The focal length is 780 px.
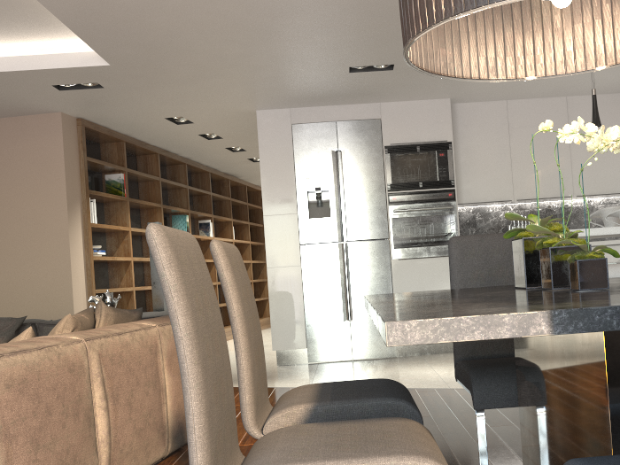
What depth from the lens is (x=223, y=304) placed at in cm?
1138

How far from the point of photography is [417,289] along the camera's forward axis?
7540 mm

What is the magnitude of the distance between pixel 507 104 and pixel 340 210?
6.63ft

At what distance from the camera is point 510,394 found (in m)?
2.53

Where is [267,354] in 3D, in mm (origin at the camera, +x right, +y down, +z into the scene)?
(-471, 1379, 8794)

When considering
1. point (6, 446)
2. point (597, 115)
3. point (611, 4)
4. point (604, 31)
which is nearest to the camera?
point (611, 4)

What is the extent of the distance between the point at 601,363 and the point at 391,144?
6171 millimetres

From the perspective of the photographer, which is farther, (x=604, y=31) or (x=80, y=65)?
(x=80, y=65)

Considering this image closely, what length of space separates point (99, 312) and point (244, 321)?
189 centimetres

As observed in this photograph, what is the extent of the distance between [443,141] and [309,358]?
8.17 feet

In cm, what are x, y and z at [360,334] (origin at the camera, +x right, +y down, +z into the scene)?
(50, 99, 754)

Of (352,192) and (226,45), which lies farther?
(352,192)

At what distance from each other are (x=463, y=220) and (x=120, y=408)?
18.0ft

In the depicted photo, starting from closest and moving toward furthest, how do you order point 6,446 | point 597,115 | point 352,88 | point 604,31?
point 604,31
point 6,446
point 597,115
point 352,88

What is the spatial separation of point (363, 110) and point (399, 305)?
6049 mm

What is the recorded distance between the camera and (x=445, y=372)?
6.16 m

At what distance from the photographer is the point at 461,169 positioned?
783 centimetres

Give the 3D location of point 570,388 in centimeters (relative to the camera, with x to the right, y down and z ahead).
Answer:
(62, 37, 181)

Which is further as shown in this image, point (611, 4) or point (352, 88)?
point (352, 88)

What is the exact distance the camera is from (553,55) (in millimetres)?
2189

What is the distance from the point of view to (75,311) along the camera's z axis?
7277 mm

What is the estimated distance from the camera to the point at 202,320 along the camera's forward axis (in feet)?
5.24

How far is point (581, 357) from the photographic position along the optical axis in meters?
1.71
